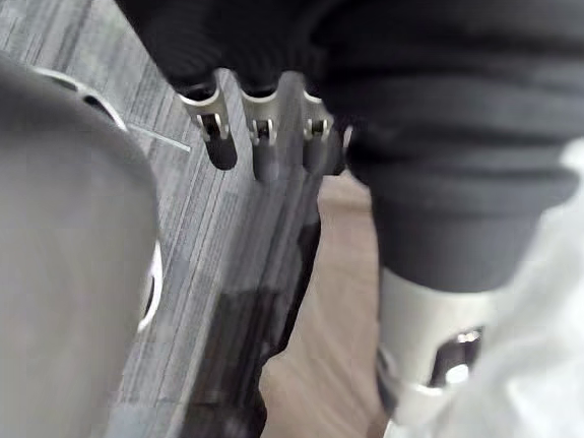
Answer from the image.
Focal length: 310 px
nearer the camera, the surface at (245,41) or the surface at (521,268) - the surface at (245,41)
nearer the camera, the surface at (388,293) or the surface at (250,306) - the surface at (388,293)
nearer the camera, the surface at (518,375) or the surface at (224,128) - the surface at (224,128)
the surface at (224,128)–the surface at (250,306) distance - 20.1 inches
